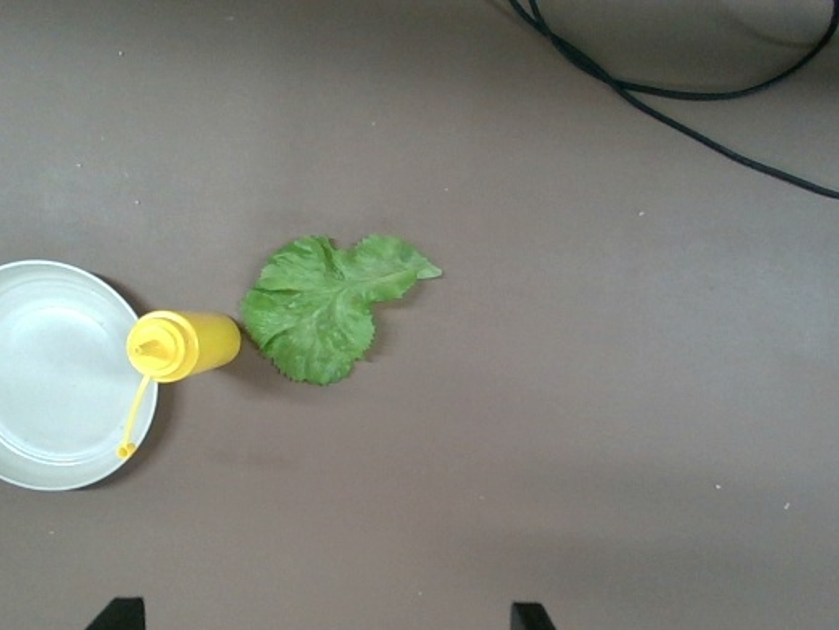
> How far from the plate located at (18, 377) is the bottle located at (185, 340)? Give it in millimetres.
242 mm
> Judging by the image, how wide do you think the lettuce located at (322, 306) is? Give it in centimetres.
14.4 cm
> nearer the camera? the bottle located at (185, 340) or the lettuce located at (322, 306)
the bottle
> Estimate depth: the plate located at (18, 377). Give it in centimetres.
55.2 cm
